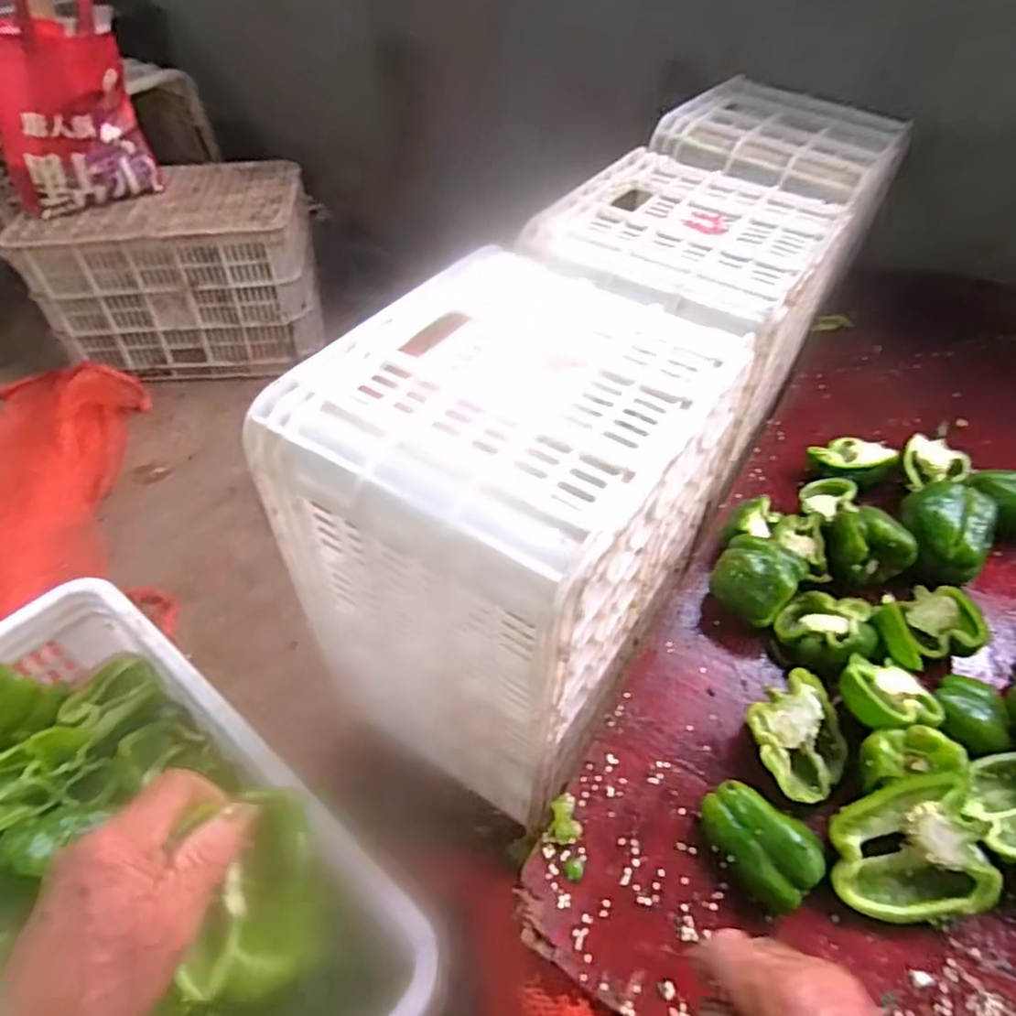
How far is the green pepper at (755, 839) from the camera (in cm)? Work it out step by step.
Endpoints: (703, 796), (811, 891)
True size ≈ 10.8 cm
Apparent size = √((811 − 703)² + (891 − 796)²) = 144 px
Focal length ≈ 650 px
Depth = focal length × true size ÷ apparent size = 650 × 10.8 ÷ 144 = 48.8 cm
